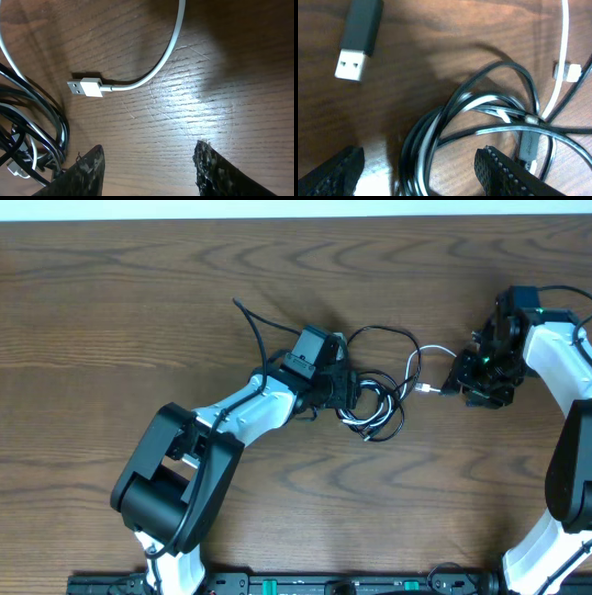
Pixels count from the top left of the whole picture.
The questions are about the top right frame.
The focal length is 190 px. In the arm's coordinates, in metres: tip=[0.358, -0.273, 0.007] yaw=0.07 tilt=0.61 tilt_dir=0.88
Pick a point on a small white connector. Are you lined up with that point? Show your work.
Small white connector: at (566, 72)
Going straight down, the gripper lands at: (415, 155)
Error right in the image: about 0.150 m
Error up in the image: about 0.049 m
Image right, in the arm's axes = (cos(yaw), sin(yaw)) = (cos(0.07), sin(0.07)) = (0.998, 0.070)
Image up, in the arm's axes = (-sin(yaw), cos(yaw)) = (-0.070, 0.998)
Move = error right * image right + error up * image up = 0.150 * (0.998, 0.070) + 0.049 * (-0.070, 0.998) = (0.146, 0.059) m
New position = tip + move = (0.358, -0.273) + (0.146, 0.059) = (0.504, -0.214) m
Distance to move = sqrt(0.146^2 + 0.059^2) = 0.157 m
Lined up (within 0.02 m)? 0.157 >= 0.02, so no
